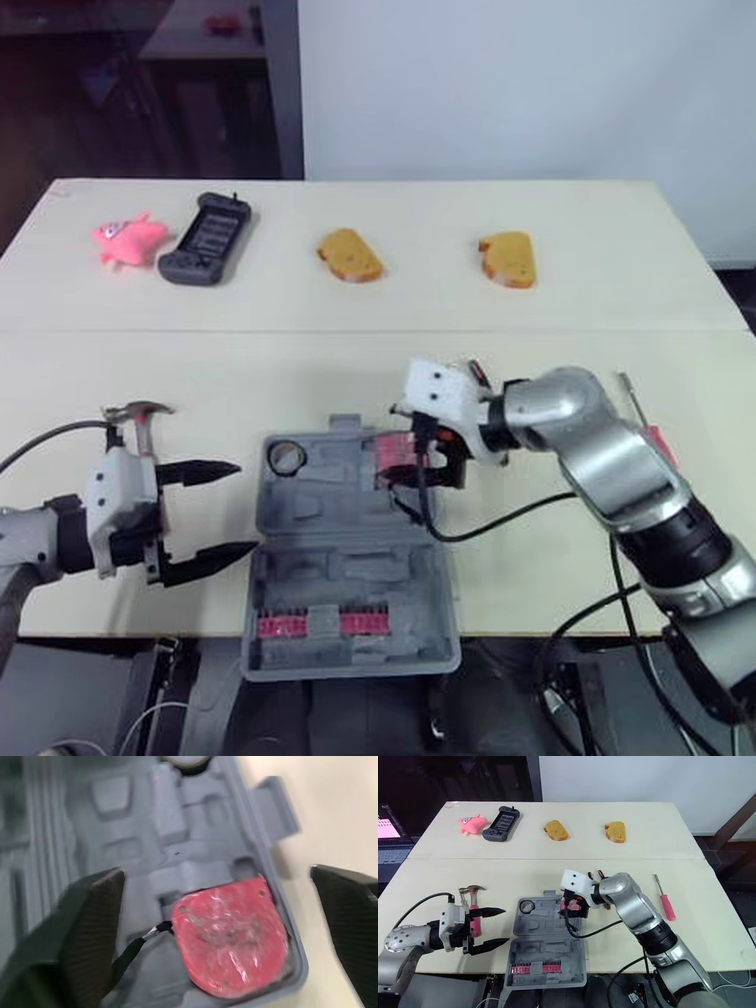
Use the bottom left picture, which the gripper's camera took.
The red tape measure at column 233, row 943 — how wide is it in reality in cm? 5.7 centimeters
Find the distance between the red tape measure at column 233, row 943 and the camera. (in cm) 15.0 centimeters
